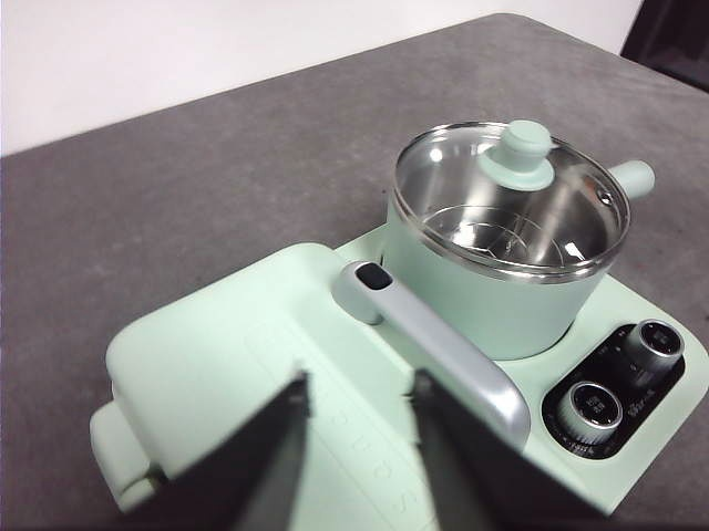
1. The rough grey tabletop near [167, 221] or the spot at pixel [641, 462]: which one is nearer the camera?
Looks like the spot at pixel [641, 462].
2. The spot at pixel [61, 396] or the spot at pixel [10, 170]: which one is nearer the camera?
Looks like the spot at pixel [61, 396].
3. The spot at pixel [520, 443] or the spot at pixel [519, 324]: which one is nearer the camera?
Looks like the spot at pixel [520, 443].
